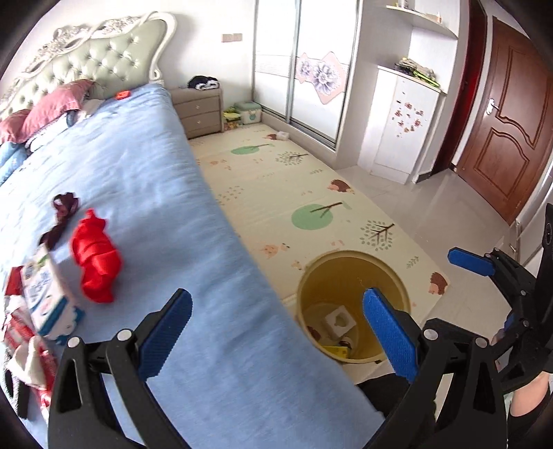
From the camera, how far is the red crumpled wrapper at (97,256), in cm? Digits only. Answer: 13.8
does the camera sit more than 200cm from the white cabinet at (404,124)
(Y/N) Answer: N
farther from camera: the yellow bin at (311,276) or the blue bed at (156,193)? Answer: yellow bin
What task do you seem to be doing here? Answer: Clearing litter from the bed into a bin
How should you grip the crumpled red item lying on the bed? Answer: Gently, pinching it from the sides
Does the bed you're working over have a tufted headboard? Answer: Yes, it does
